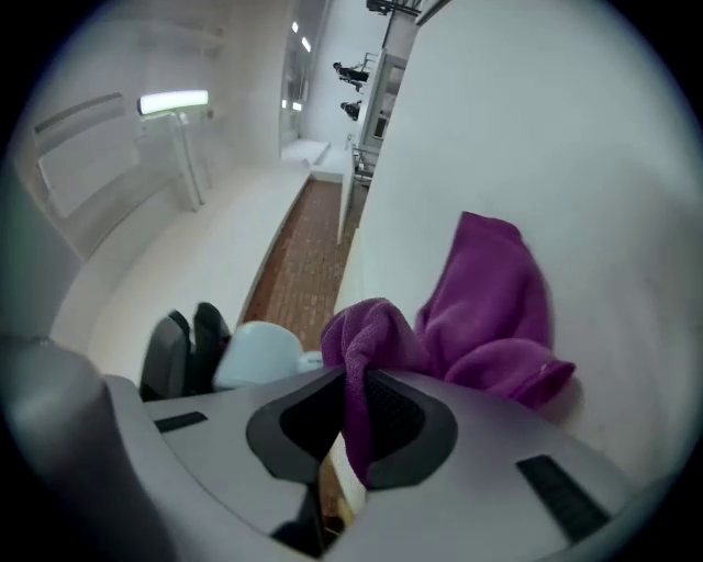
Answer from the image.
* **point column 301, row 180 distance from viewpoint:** 8 feet.
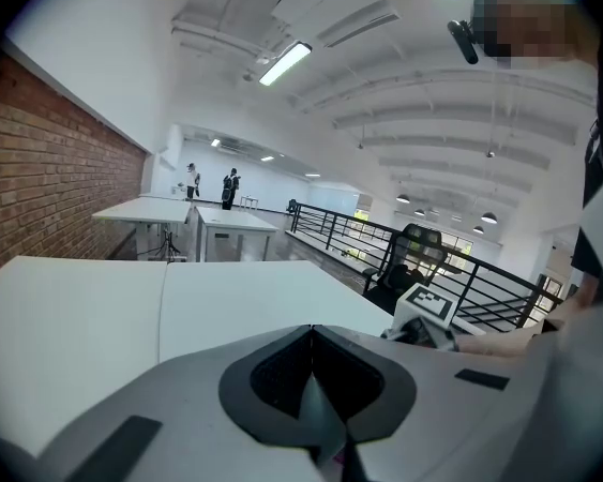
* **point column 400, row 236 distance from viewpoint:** 5 feet.
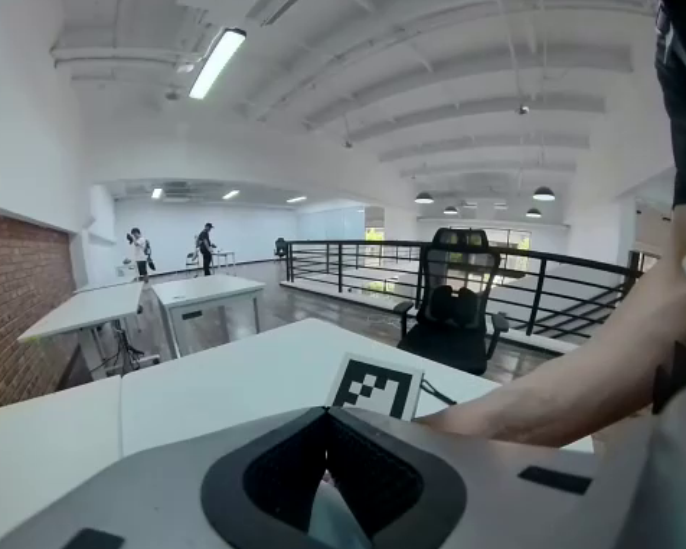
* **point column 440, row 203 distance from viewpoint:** 19 feet.
